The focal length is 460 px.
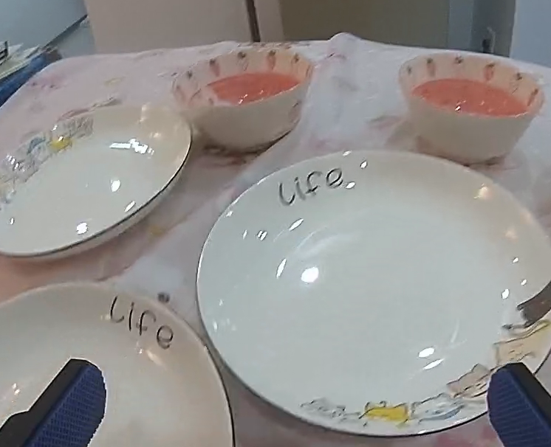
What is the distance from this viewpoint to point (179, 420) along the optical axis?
199 mm

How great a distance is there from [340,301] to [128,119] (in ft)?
0.921

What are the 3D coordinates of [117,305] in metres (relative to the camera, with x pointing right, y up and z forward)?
(-0.089, -0.046, 0.241)

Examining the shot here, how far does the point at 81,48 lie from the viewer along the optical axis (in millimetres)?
3113

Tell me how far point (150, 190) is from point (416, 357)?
0.237 meters

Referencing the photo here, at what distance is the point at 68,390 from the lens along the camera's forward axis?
0.088 m

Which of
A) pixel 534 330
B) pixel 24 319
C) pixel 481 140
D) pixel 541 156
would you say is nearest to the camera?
pixel 534 330

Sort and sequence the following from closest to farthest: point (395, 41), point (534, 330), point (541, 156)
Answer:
1. point (534, 330)
2. point (541, 156)
3. point (395, 41)

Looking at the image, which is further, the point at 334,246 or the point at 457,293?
the point at 334,246

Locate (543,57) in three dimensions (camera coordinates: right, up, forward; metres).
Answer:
(0.930, 0.591, 1.314)

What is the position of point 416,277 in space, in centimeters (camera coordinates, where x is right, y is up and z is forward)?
(8.3, -3.2, 25.8)

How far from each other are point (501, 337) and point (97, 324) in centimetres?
22.3

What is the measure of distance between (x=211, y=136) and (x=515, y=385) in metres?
0.319

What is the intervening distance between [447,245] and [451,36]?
5.974 feet

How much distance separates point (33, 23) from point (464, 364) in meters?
3.741

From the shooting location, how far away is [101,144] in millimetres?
415

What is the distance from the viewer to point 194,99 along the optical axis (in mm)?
396

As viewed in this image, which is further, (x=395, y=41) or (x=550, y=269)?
(x=395, y=41)

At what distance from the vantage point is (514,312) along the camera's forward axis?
220 mm

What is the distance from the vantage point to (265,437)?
0.668 ft

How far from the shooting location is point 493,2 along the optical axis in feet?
4.593

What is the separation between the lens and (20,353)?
0.234 meters

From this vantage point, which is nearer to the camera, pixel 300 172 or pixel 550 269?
pixel 550 269
